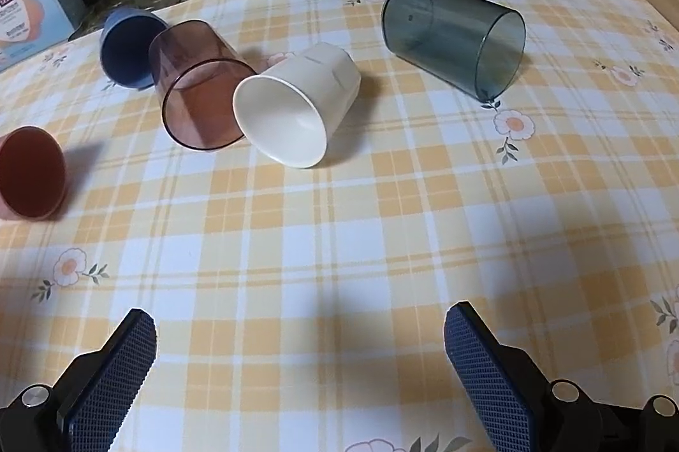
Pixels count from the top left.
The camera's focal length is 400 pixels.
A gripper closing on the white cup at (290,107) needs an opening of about 0.081 metres.
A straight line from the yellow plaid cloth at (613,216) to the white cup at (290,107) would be 0.213 metres long.
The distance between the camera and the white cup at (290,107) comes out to 0.235 metres.
